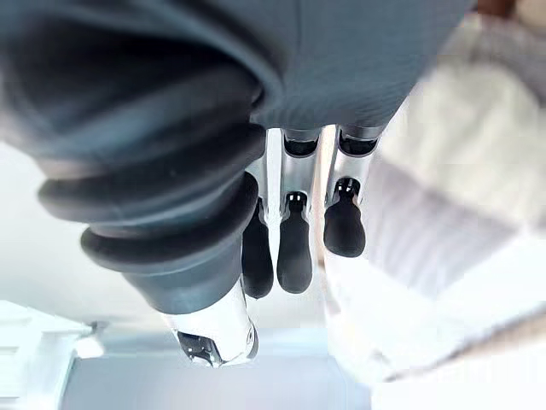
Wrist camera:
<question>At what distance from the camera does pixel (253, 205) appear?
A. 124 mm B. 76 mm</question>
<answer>B.</answer>
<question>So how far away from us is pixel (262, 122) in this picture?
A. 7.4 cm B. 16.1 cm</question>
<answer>A.</answer>
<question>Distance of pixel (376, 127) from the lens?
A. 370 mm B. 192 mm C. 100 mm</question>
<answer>C.</answer>
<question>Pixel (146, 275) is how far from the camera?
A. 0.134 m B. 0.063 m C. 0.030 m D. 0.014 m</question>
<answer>B.</answer>
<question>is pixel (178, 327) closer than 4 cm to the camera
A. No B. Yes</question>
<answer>A.</answer>
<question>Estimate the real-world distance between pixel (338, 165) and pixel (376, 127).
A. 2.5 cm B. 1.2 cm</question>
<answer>A.</answer>
